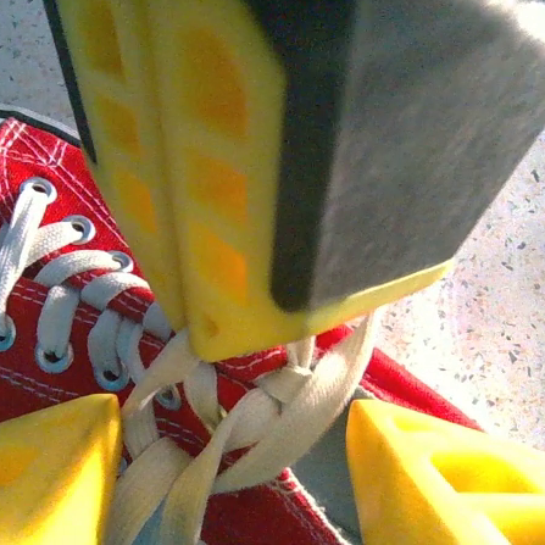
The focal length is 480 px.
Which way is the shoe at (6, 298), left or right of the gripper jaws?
Going by the photo, left.
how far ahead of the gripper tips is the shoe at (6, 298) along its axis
3.3 cm ahead.
